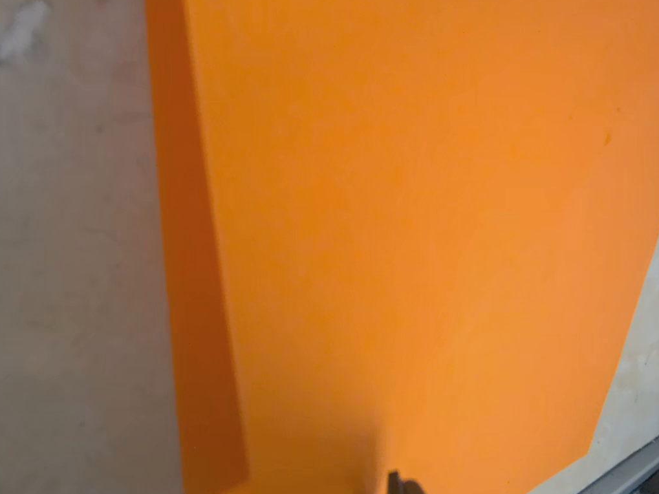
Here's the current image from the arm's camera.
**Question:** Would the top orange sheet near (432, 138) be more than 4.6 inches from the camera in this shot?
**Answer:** No.

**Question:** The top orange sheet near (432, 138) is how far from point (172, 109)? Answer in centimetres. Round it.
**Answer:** 5 centimetres.

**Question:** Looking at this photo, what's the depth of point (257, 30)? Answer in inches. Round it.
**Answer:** 3 inches.

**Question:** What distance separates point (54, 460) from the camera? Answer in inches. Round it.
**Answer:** 3 inches.

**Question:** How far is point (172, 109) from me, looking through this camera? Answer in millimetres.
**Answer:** 67 millimetres.

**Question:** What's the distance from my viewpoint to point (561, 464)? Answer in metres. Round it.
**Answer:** 0.20 metres.

